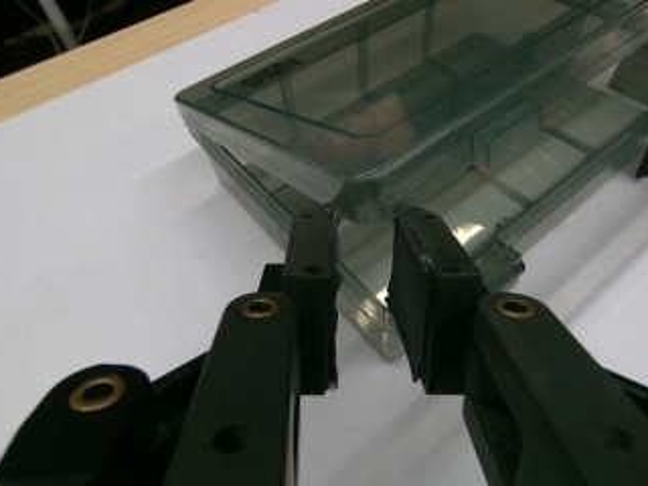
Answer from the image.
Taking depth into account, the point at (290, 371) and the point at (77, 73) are 359 mm apart.
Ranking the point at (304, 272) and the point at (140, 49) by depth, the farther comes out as the point at (140, 49).
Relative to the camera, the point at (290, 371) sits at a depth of 61 mm.
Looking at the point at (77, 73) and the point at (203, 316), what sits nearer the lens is the point at (203, 316).
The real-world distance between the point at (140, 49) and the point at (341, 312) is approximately 295 mm.
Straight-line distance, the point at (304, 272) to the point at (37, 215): 196 mm.
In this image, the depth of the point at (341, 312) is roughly 169 mm.
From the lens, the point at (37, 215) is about 219 mm away.
